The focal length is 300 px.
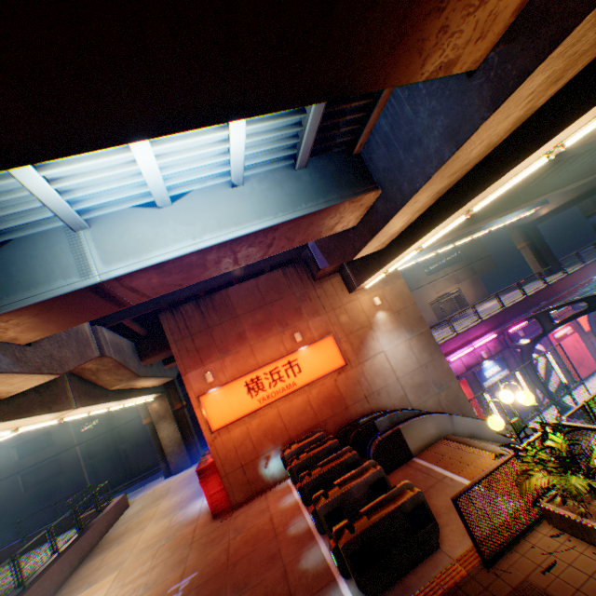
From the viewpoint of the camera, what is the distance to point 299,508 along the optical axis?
32.1ft

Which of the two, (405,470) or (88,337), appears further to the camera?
(88,337)

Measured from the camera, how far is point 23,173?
461 centimetres

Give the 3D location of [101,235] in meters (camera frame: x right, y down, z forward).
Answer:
(-4.23, -1.36, 6.43)

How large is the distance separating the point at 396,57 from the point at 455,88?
202 centimetres

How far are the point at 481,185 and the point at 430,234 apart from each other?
7.97ft

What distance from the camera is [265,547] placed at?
8.57 metres

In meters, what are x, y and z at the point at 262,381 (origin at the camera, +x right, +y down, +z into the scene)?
(-1.62, 3.76, 13.45)

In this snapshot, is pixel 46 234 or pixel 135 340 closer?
pixel 46 234

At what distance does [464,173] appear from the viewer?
7238mm

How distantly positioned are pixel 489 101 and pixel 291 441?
41.8ft

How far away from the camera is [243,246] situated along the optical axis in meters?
7.68

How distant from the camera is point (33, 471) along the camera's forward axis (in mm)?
30875

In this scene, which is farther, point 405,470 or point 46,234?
point 405,470

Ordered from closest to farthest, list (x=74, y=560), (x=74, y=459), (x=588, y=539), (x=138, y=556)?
(x=588, y=539) → (x=138, y=556) → (x=74, y=560) → (x=74, y=459)

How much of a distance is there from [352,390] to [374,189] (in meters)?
9.67

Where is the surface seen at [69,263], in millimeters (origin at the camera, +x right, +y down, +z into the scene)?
(-4723, -721, 6156)

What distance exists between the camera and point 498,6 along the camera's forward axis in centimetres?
400

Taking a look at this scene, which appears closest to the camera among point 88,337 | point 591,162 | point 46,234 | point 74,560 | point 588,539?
point 588,539

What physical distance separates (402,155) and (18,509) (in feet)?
148

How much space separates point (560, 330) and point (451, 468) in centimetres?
2157

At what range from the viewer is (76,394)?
37.6ft

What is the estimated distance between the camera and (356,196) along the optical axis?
26.1ft
